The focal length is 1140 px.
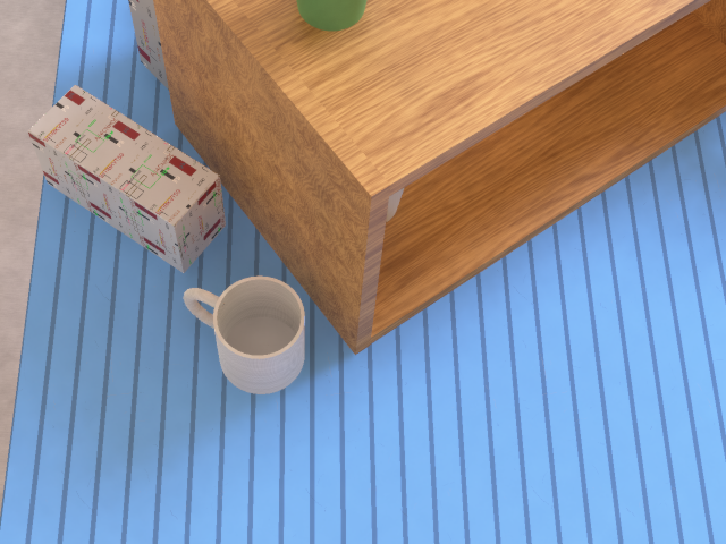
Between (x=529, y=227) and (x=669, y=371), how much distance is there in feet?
0.583

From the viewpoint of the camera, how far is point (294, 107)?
2.567 ft

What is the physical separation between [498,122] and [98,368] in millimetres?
412

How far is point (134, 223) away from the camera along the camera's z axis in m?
0.991

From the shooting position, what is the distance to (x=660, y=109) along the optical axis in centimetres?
110.2

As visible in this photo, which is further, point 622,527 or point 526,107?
point 622,527

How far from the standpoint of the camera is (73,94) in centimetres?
99.2

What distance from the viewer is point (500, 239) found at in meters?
1.027

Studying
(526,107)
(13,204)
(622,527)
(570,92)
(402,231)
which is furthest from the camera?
(13,204)

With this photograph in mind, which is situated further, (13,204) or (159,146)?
(13,204)

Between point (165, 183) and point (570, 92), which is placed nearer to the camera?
point (165, 183)

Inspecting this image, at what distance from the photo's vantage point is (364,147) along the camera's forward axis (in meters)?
0.767

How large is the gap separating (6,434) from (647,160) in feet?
3.780

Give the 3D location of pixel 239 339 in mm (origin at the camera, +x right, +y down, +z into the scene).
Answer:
(-106, 58, 983)

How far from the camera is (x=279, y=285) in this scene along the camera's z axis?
0.929 meters

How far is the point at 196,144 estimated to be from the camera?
1.058 meters

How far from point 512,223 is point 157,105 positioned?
1.178 feet

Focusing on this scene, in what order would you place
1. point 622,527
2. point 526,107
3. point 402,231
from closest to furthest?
point 526,107 < point 622,527 < point 402,231

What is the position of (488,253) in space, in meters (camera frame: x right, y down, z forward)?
(0.112, -0.017, 1.020)

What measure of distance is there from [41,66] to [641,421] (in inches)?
59.55

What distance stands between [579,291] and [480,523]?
23.4cm

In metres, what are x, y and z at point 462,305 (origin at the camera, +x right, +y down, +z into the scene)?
(0.088, 0.030, 1.012)

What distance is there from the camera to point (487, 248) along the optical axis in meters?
1.022
